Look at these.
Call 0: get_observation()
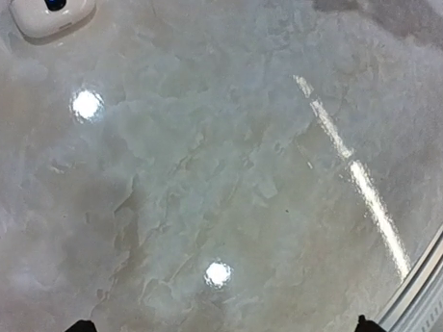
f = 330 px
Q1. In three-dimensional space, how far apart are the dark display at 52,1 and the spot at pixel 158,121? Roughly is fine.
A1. 104 mm.

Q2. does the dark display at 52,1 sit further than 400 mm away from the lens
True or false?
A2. False.

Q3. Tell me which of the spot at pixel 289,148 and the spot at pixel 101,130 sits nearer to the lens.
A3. The spot at pixel 101,130.

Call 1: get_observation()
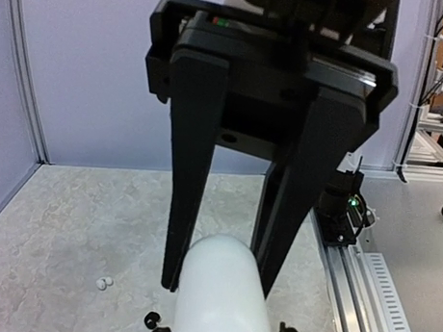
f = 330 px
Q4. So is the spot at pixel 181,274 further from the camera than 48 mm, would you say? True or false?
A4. True.

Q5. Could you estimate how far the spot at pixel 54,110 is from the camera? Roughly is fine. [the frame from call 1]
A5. 813 mm.

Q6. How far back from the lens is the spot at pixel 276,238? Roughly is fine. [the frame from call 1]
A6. 105 mm.

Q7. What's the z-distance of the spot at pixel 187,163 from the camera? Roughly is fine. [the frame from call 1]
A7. 105 mm.

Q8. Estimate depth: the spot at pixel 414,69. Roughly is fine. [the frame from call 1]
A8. 698 mm.

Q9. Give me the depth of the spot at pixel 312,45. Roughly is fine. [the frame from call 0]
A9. 255 mm.

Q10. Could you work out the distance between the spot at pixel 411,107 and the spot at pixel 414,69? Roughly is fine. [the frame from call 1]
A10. 100 mm.

